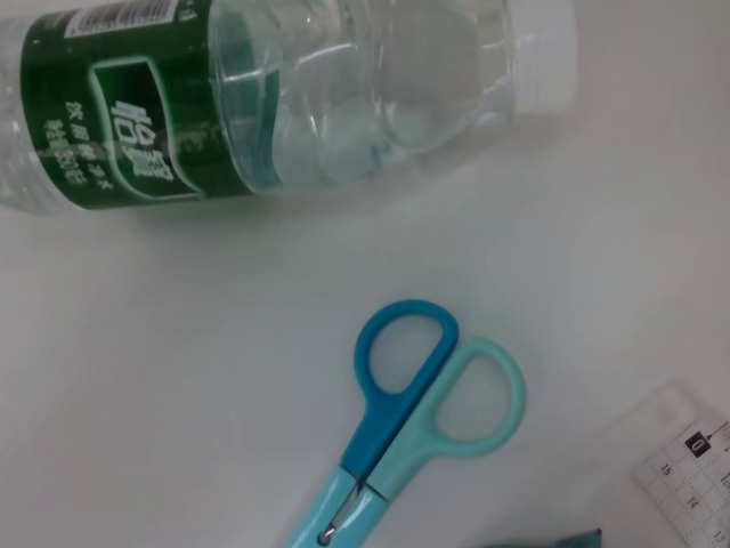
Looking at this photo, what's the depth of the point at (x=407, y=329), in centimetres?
~21.0 centimetres
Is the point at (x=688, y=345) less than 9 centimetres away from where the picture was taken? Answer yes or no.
No
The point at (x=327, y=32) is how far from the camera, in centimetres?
~18.5 centimetres
